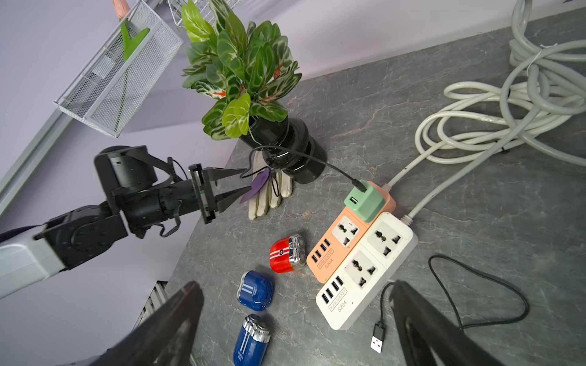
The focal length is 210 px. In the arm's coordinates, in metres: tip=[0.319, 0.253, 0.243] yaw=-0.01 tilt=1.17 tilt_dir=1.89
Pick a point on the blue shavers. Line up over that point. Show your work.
Blue shavers: at (255, 290)
Where the gripper would land: (410, 316)
Error right in the picture: about -0.236 m
Error up in the picture: about 0.039 m
Picture right, in the arm's axes = (cos(yaw), sin(yaw)) = (cos(-0.01), sin(-0.01)) = (1.000, -0.010)
Picture up, in the arm's axes = (-sin(yaw), cos(yaw)) = (0.010, 1.000)
Move = error right * picture right + error up * picture up = -0.236 * (1.000, -0.010) + 0.039 * (0.010, 1.000) = (-0.236, 0.041) m
New position = tip + move = (0.319, 0.253) + (-0.236, 0.041) = (0.083, 0.294) m
Length of the move = sqrt((-0.236)^2 + 0.041^2) = 0.240 m
Lined up before the move (within 0.02 m)? 0.240 >= 0.02, so no
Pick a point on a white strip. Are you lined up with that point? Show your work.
White strip: at (365, 269)
Where the gripper would land: (410, 316)
Error right in the picture: about -0.035 m
Error up in the picture: about 0.049 m
Picture right, in the arm's axes = (cos(yaw), sin(yaw)) = (cos(-0.01), sin(-0.01)) = (1.000, -0.010)
Picture up, in the arm's axes = (-sin(yaw), cos(yaw)) = (0.010, 1.000)
Move = error right * picture right + error up * picture up = -0.035 * (1.000, -0.010) + 0.049 * (0.010, 1.000) = (-0.035, 0.049) m
New position = tip + move = (0.319, 0.253) + (-0.035, 0.049) = (0.284, 0.302) m
Length of the move = sqrt((-0.035)^2 + 0.049^2) = 0.060 m
Lined up (within 0.02 m)? 0.060 >= 0.02, so no
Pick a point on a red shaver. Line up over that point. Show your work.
Red shaver: at (280, 256)
Where the gripper would land: (410, 316)
Error right in the picture: about -0.179 m
Error up in the picture: about 0.084 m
Picture right, in the arm's axes = (cos(yaw), sin(yaw)) = (cos(-0.01), sin(-0.01)) = (1.000, -0.010)
Picture up, in the arm's axes = (-sin(yaw), cos(yaw)) = (0.010, 1.000)
Move = error right * picture right + error up * picture up = -0.179 * (1.000, -0.010) + 0.084 * (0.010, 1.000) = (-0.178, 0.086) m
New position = tip + move = (0.319, 0.253) + (-0.178, 0.086) = (0.141, 0.339) m
Length of the move = sqrt((-0.178)^2 + 0.086^2) = 0.198 m
Lined up before the move (within 0.02 m)? 0.198 >= 0.02, so no
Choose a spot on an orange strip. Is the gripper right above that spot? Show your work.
Orange strip: at (333, 245)
Where the gripper would land: (410, 316)
Error right in the picture: about -0.078 m
Error up in the picture: about 0.085 m
Picture right, in the arm's axes = (cos(yaw), sin(yaw)) = (cos(-0.01), sin(-0.01)) = (1.000, -0.010)
Picture up, in the arm's axes = (-sin(yaw), cos(yaw)) = (0.010, 1.000)
Move = error right * picture right + error up * picture up = -0.078 * (1.000, -0.010) + 0.085 * (0.010, 1.000) = (-0.077, 0.086) m
New position = tip + move = (0.319, 0.253) + (-0.077, 0.086) = (0.242, 0.339) m
Length of the move = sqrt((-0.077)^2 + 0.086^2) = 0.115 m
Lined up (within 0.02 m)? 0.115 >= 0.02, so no
